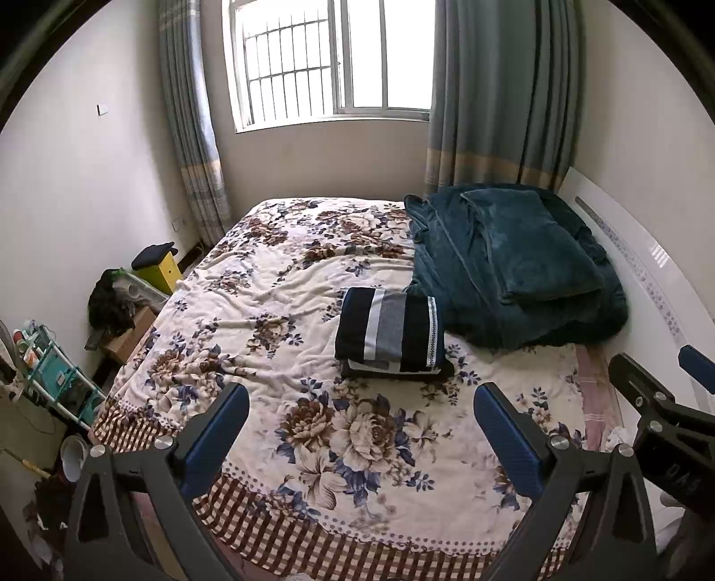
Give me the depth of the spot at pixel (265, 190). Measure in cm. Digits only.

169.6

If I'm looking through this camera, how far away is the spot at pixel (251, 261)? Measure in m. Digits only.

1.067

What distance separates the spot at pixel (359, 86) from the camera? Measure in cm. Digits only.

124.3

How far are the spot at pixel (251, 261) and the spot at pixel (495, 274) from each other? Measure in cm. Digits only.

93.2

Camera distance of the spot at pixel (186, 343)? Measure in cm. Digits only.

75.8

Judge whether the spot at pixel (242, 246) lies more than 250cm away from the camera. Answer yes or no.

No.

